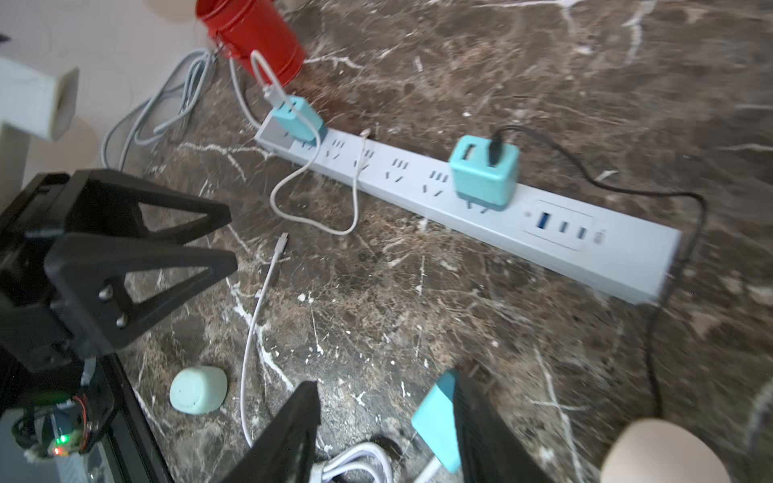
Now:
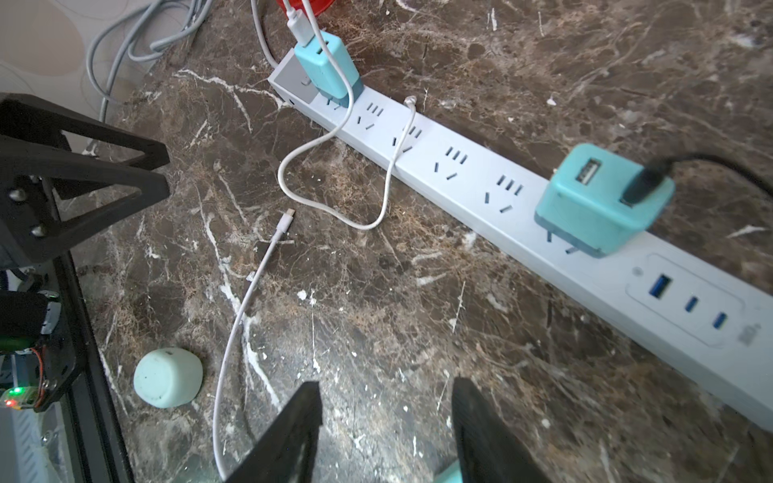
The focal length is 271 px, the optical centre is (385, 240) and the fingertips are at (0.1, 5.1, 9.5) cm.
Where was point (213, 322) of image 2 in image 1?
[231, 338]
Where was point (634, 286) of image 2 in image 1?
[526, 224]
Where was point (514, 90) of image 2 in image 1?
[440, 111]
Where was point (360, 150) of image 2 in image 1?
[332, 177]
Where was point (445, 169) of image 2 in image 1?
[394, 175]
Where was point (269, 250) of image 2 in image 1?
[270, 269]
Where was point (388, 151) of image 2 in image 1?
[351, 171]
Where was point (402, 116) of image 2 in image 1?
[358, 144]
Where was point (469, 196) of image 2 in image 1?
[412, 190]
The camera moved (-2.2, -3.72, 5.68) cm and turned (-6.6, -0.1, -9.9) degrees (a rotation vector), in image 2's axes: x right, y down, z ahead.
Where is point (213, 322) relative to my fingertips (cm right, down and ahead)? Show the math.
Match in image 1: (231, 338)
Lens distortion: small
Corrected for the turn = (231, 338) rotated by (6.6, 0.1, 9.9) degrees = (224, 277)
Shift in y = 277 - 322 = -45 px
Pixels from centre = 277 - 240 = 37 px
Depth = (focal length * move down - pixels from centre * move ahead) / shift = (271 * (-3.72) - 37 * 5.68) / (-45) = (-1008.12 - 210.16) / (-45) = -1218.28 / (-45) = 27.1 cm
Right of the camera ~ -17.2 cm
Down from the camera ~ 7.7 cm
Offset = (right, down, depth) - fingertips = (-17.2, 7.7, 27.1) - (0.1, 5.1, 9.5) = (-17.3, 2.6, 17.6) cm
If I closed now, would that point be between the fingertips? no
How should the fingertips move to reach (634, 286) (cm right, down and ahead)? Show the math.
Match in image 1: (526, 224)
Lens distortion: small
Corrected for the turn = (526, 224) rotated by (6.6, 0.1, 9.9) degrees = (531, 217)
Shift in x = 531 - 634 = -103 px
Pixels from centre = 531 - 385 = 146 px
Depth = (focal length * move right - pixels from centre * move ahead) / shift = (271 * (-2.2) - 146 * 5.68) / (-103) = (-596.2 - 829.28) / (-103) = -1425.48 / (-103) = 13.8 cm
Right of the camera = (x - centre x) * depth / focal length = (634 - 385) * 13.8 / 271 = 12.7 cm
Down from the camera = (y - centre y) * depth / focal length = (286 - 240) * 13.8 / 271 = 2.3 cm
Offset = (right, down, depth) - fingertips = (12.7, 2.3, 13.8) - (0.1, 5.1, 9.5) = (12.6, -2.8, 4.3) cm
If I closed now, would that point be between the fingertips? no
